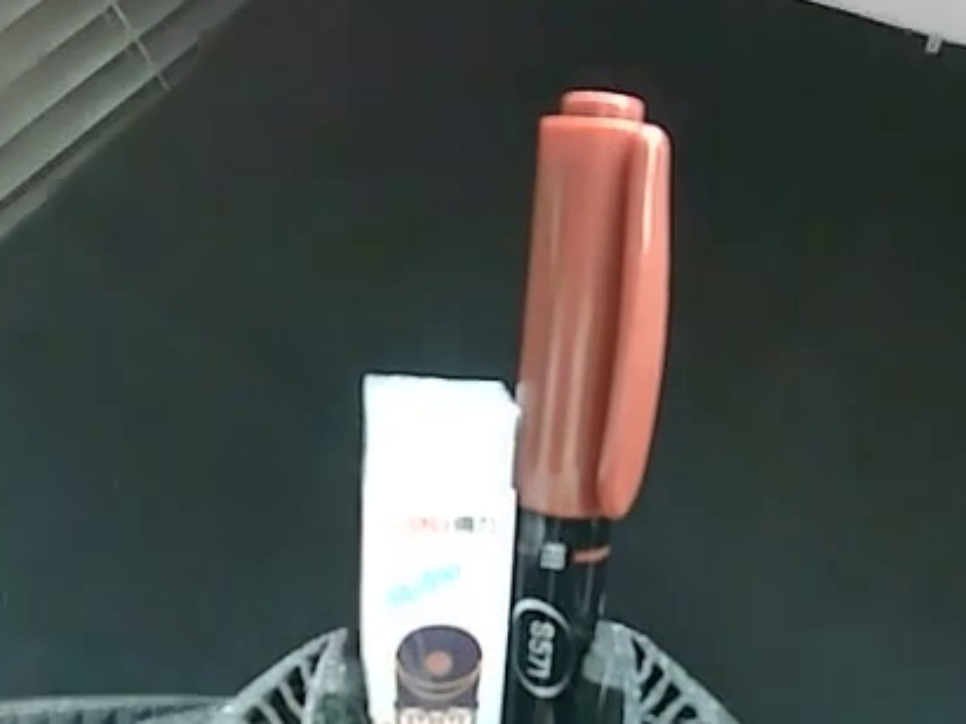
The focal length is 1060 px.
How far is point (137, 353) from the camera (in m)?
0.559
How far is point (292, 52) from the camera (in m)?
0.661
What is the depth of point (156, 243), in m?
0.602
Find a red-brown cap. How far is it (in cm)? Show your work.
Position in the image: (600, 236)
Edges: (527, 300), (665, 311)
Apparent size = sqrt((665 - 527)**2 + (311 - 300)**2) = 138 px
Physical size ~ 1.5 cm
Distance = focal length * physical size / apparent size = 1060 * 1.5 / 138 = 11.5 cm
